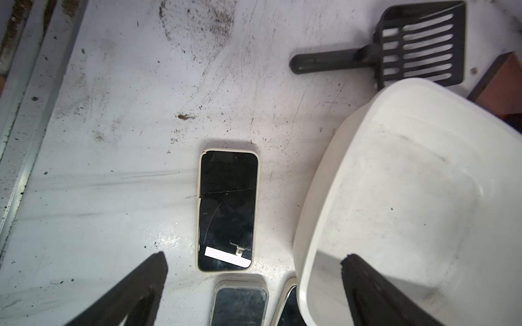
The sideways correction needed to align the end effector with the phone at pixel (229,168) is 3 cm to the left.
Projected onto the approach axis, the distance from the fingertips to the phone at pixel (229,168) comes to 14 cm.
